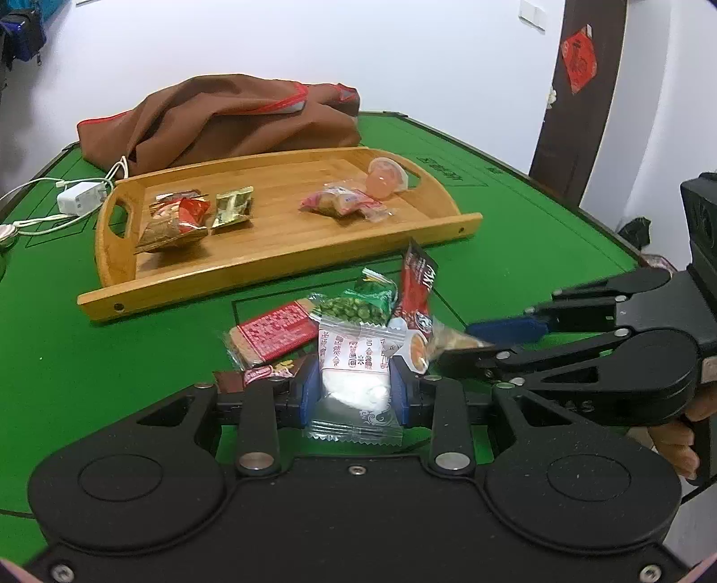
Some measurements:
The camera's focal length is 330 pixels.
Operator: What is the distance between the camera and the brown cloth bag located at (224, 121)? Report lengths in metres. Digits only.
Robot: 0.395
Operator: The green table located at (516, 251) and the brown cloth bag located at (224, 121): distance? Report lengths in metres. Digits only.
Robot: 0.410
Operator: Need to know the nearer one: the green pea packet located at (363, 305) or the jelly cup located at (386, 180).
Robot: green pea packet
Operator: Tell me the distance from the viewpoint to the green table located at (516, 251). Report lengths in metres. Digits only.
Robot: 0.352
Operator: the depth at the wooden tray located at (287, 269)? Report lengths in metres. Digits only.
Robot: 0.259
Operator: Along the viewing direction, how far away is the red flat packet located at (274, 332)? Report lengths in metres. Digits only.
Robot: 0.211
